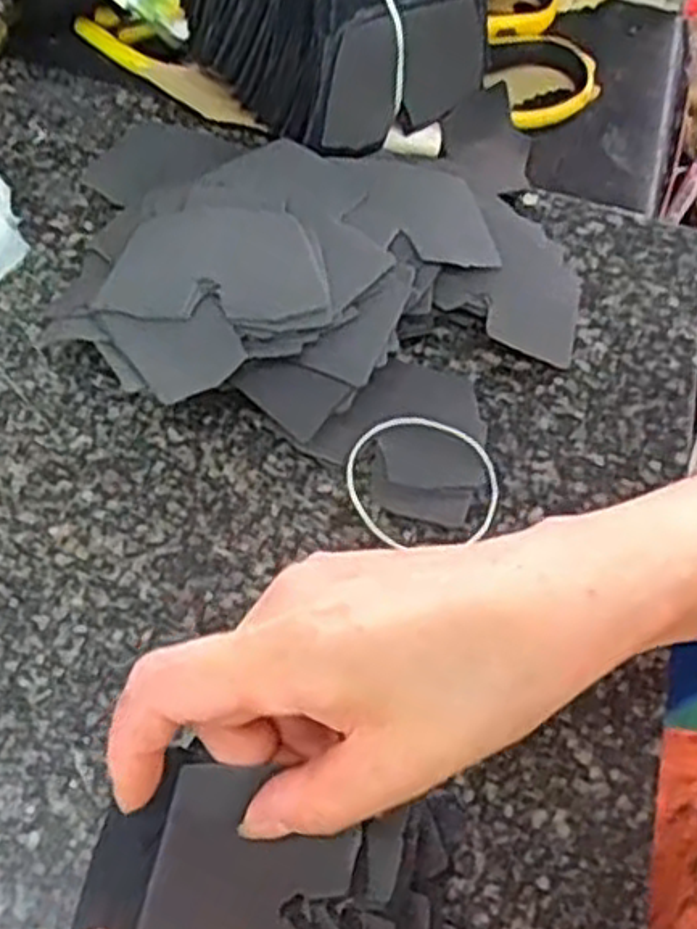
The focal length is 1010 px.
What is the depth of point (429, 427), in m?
0.387
